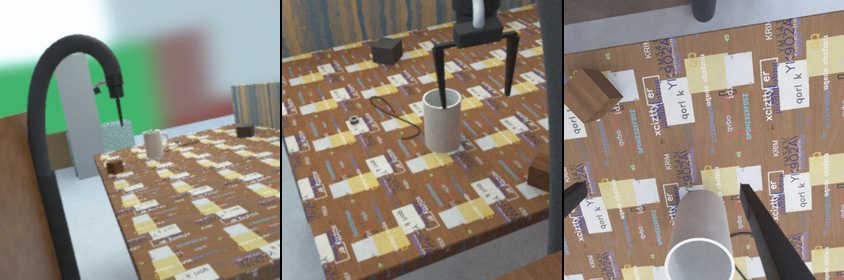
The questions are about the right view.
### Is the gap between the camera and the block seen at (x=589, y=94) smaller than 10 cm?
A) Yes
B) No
B

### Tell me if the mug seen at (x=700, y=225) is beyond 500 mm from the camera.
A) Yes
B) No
B

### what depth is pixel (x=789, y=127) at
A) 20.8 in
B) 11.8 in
B

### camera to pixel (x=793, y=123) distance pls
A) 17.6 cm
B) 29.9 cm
B

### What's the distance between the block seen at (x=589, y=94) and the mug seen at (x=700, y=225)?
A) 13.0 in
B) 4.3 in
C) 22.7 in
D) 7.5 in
D

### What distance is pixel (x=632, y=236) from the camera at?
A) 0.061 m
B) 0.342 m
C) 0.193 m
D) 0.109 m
B

